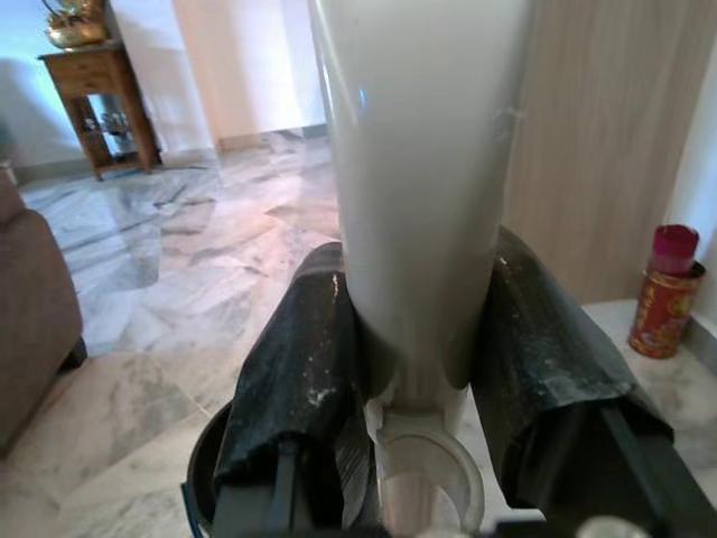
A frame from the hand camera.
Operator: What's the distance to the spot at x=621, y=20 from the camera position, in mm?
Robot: 861mm.
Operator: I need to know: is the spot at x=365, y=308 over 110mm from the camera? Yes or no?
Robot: No.
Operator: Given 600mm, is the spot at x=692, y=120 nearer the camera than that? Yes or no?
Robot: No.
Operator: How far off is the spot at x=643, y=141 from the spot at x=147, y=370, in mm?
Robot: 1326mm.
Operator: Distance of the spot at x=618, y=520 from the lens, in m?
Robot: 0.082m.
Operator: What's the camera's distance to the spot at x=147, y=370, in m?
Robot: 1.218m.
